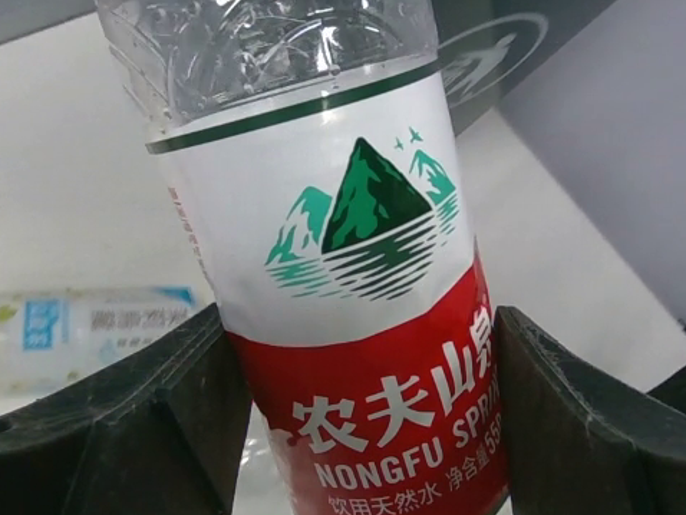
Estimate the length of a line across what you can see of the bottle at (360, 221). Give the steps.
Physical size ≈ 4.8 cm
Edges: (198, 258), (462, 199)
Size in the image = √((462 − 198)² + (258 − 199)²) = 271 px
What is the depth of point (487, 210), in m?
0.653
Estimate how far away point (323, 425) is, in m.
0.114
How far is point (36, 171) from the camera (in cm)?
47.1
